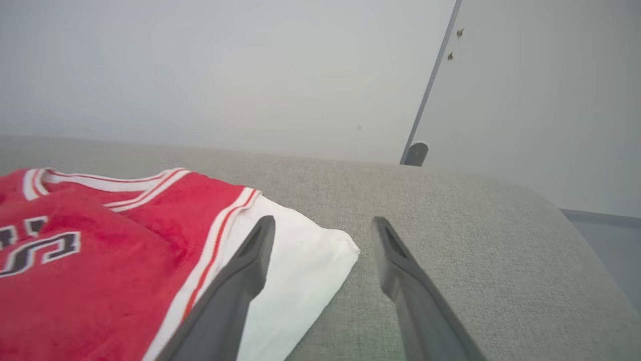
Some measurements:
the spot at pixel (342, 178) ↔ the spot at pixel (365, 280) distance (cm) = 13.5
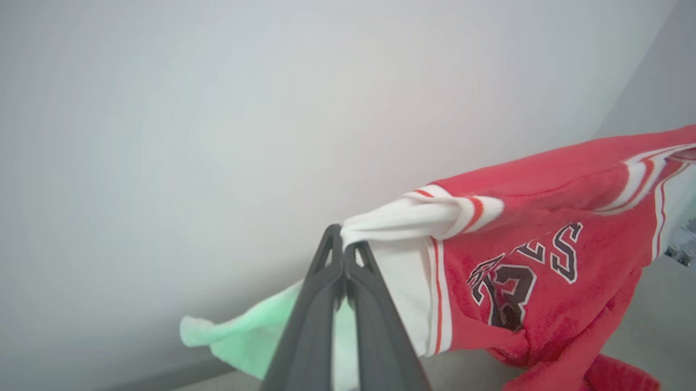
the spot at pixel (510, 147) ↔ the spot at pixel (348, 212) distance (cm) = 23.8
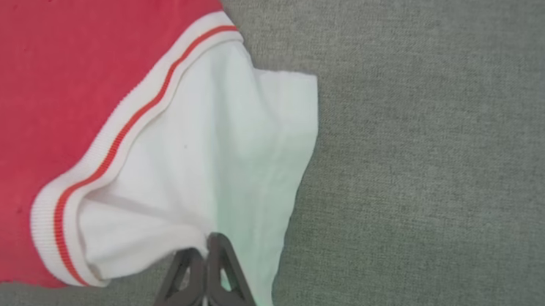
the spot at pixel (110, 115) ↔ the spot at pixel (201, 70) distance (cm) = 4.3
